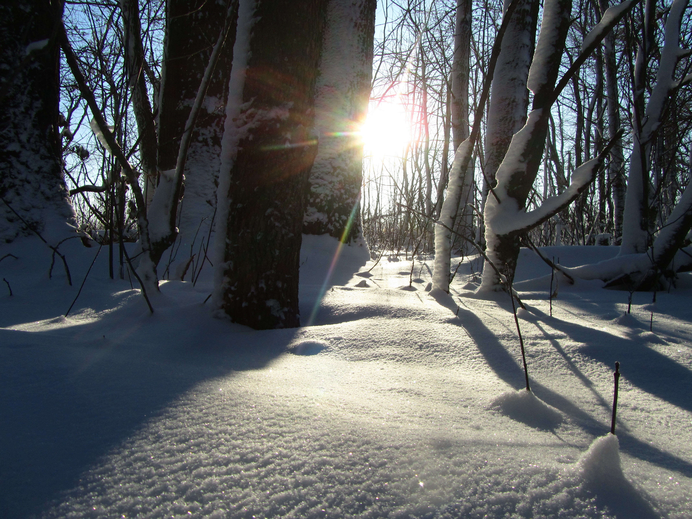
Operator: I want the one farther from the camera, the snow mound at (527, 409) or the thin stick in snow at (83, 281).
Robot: The thin stick in snow is further.
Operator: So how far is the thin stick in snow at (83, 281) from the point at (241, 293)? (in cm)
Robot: roughly 75.2cm
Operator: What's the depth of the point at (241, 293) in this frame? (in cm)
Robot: Roughly 141.5cm.
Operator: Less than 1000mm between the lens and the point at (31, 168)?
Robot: No.
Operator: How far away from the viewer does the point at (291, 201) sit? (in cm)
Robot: It's 144.4cm away.
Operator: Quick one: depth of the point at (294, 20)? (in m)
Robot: Around 1.359m.
